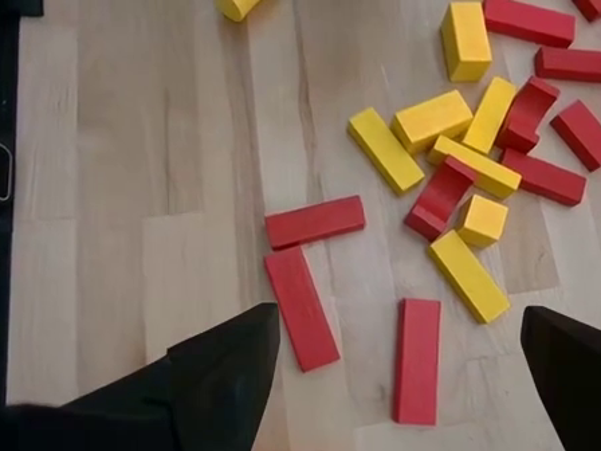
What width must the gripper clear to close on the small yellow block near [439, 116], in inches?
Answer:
1.2 in
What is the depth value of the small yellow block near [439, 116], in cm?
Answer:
35.4 cm
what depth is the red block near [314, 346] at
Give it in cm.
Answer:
31.5 cm
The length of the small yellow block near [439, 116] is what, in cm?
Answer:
6.4 cm
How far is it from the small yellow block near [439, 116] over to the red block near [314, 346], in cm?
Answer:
20.7 cm
